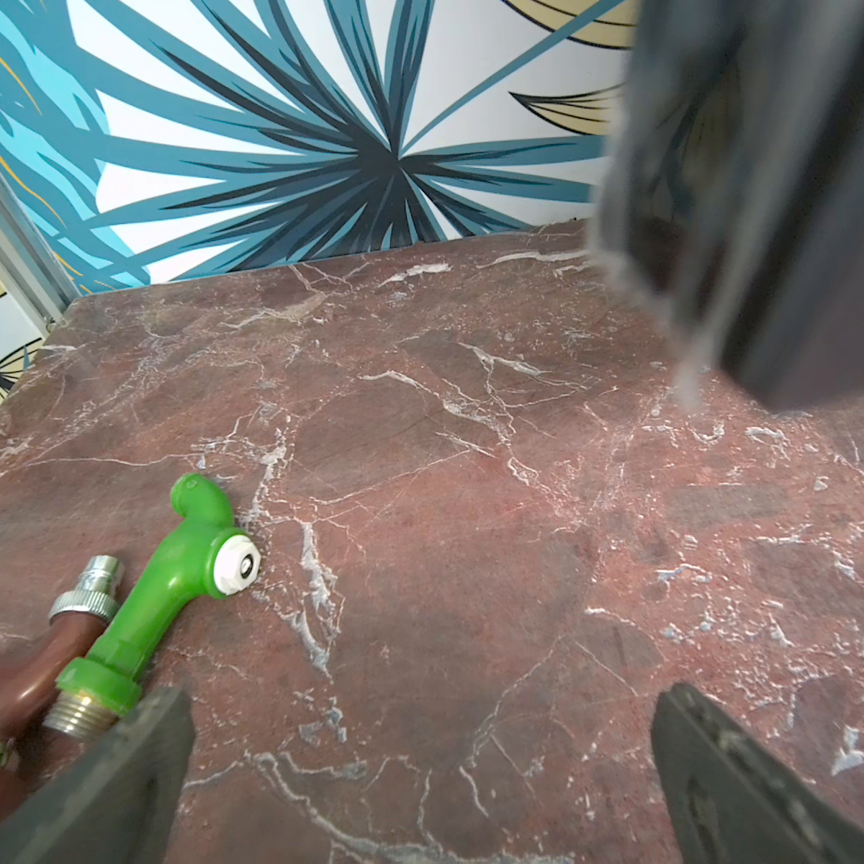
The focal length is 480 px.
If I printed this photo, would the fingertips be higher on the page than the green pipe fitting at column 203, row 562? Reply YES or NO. NO.
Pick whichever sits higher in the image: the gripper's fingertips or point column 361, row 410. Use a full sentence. Point column 361, row 410 is higher in the image.
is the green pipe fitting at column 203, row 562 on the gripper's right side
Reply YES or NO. NO
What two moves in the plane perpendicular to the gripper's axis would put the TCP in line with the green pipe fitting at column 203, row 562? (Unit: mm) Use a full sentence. In the gripper frame, pointing the fingers straight at the green pipe fitting at column 203, row 562 calls for a shift of 88 mm left and 44 mm down.
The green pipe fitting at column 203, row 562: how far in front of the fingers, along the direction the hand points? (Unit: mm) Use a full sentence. To be level with the green pipe fitting at column 203, row 562, the gripper must still advance 89 mm.
